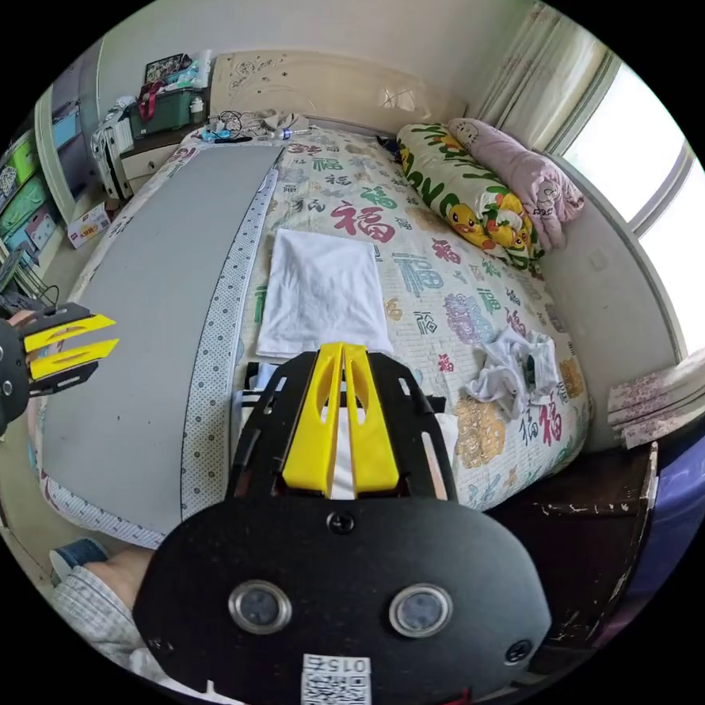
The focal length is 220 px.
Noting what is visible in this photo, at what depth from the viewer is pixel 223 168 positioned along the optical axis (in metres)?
0.740

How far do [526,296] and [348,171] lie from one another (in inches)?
43.51

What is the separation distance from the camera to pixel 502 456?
532 mm

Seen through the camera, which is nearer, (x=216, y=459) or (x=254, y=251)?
(x=216, y=459)

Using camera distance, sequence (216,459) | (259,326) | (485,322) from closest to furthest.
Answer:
(216,459) < (259,326) < (485,322)

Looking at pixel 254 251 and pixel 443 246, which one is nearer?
pixel 254 251

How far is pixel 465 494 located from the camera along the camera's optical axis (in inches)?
18.39

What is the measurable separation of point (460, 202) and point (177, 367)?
116.1 centimetres

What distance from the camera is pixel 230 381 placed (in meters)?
0.435

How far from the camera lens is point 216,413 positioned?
0.402 m

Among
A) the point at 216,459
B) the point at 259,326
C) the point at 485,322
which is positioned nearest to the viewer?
the point at 216,459

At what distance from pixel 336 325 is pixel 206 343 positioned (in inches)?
12.41

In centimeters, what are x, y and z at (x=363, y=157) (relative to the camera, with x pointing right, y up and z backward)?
(7.3, 120.6, -106.5)

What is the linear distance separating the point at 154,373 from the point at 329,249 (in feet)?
1.863

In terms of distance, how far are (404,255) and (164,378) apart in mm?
795

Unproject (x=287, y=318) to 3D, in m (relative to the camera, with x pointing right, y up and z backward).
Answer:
(-0.162, 0.083, -0.534)

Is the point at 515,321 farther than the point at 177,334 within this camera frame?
Yes

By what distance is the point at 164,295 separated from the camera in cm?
43.6

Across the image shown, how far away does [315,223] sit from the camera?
0.694m

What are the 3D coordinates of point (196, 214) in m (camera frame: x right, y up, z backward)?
(-0.553, 0.493, -0.586)

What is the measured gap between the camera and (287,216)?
26.83 inches

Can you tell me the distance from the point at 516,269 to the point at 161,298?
1.509 m

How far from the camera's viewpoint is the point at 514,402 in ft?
1.873
